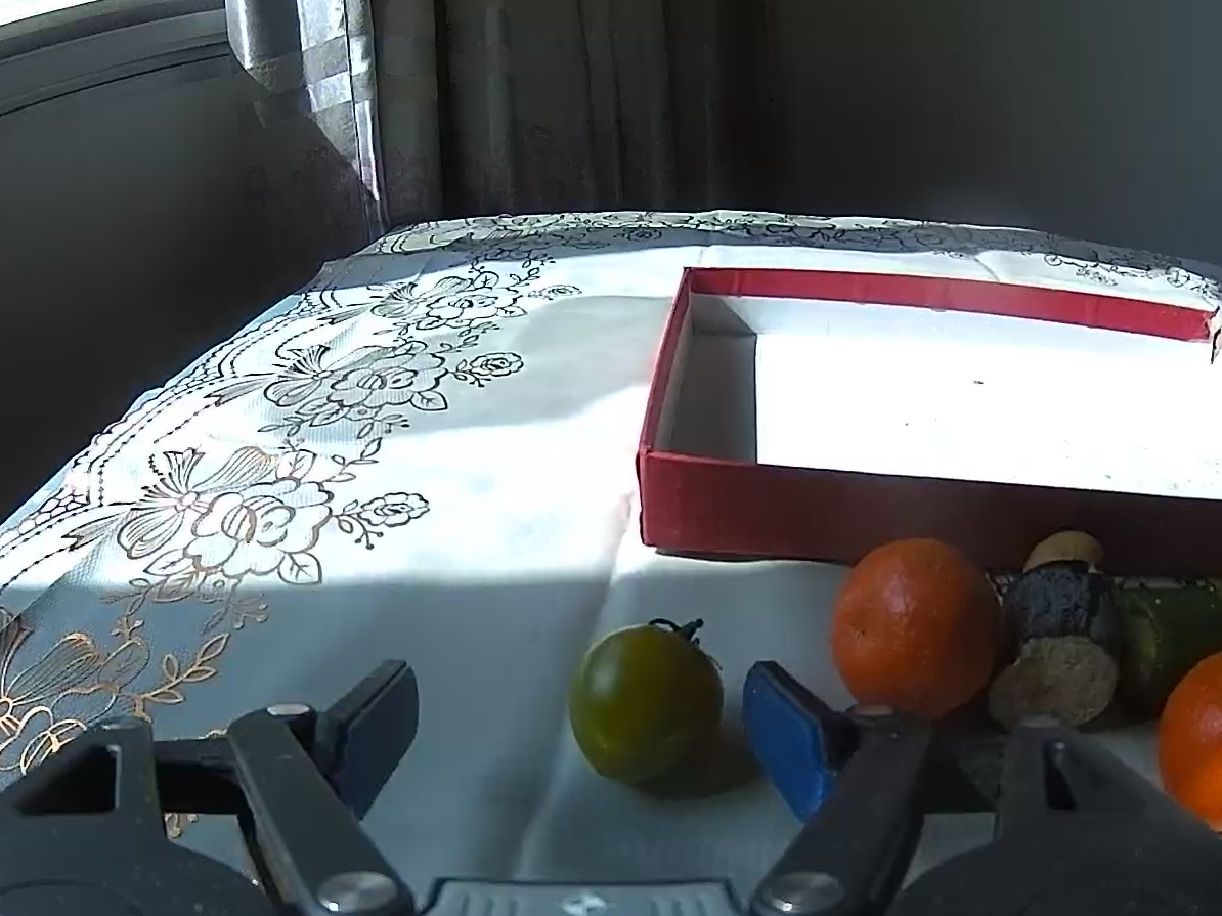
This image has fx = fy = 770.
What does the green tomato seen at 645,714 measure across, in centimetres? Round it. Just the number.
3
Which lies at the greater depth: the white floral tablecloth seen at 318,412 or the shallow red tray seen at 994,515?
white floral tablecloth
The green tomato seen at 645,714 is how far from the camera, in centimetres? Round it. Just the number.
15
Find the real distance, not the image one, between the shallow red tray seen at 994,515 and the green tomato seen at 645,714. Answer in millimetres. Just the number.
119
